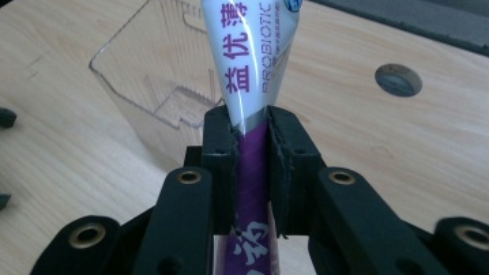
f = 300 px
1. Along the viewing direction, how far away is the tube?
Around 9.1 centimetres
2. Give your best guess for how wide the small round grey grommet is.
Around 5.0 centimetres
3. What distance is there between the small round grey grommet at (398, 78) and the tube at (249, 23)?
Around 31.4 centimetres
